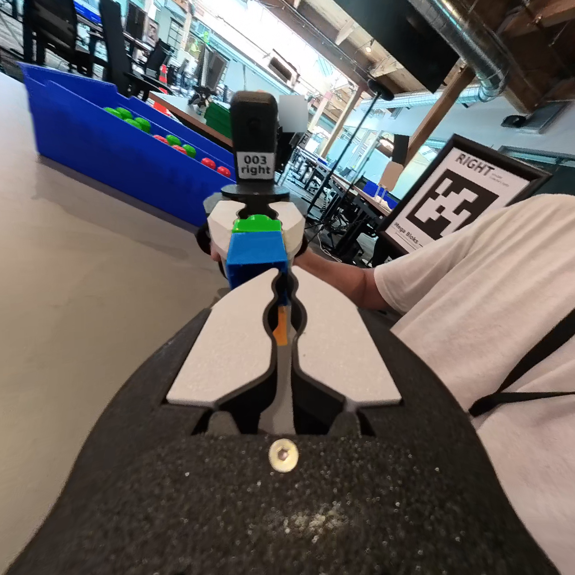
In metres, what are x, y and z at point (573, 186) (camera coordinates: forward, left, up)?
(2.974, -3.527, 1.246)

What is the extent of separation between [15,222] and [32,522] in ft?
0.86

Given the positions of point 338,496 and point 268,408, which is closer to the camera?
point 338,496

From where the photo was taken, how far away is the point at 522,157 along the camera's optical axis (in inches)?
137.84

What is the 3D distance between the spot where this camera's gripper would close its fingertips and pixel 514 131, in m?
5.30

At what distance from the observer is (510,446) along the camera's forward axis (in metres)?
0.26

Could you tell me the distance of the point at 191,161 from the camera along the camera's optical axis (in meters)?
0.35

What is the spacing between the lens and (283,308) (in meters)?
0.15

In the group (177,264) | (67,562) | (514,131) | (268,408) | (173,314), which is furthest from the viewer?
(514,131)

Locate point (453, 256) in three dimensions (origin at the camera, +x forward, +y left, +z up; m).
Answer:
(0.389, -0.268, 0.050)

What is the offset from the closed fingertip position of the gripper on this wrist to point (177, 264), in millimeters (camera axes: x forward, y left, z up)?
(173, 143, 20)

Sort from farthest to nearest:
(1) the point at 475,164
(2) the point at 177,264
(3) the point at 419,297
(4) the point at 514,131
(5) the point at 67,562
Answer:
(4) the point at 514,131 > (1) the point at 475,164 > (3) the point at 419,297 > (2) the point at 177,264 > (5) the point at 67,562

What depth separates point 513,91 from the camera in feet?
10.67

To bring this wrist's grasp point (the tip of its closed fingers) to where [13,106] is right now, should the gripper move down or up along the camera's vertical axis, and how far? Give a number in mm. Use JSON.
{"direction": "up", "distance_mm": 301}

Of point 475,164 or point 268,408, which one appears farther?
point 475,164

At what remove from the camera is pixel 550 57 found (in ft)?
9.89

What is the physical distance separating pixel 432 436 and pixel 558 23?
4917 mm

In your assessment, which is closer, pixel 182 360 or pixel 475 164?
pixel 182 360

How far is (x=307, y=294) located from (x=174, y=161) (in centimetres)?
35.4

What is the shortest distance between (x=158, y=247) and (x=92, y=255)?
3.12 inches

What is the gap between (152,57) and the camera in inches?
130.39

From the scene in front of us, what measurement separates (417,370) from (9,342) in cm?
24.6

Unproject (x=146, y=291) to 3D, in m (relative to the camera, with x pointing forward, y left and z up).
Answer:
(0.258, 0.150, -0.004)

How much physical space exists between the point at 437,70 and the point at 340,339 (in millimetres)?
5002

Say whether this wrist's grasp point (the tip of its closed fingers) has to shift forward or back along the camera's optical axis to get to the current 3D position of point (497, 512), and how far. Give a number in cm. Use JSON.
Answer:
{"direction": "back", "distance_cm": 9.9}

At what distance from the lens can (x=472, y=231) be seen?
374mm

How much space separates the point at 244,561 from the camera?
3.7 centimetres
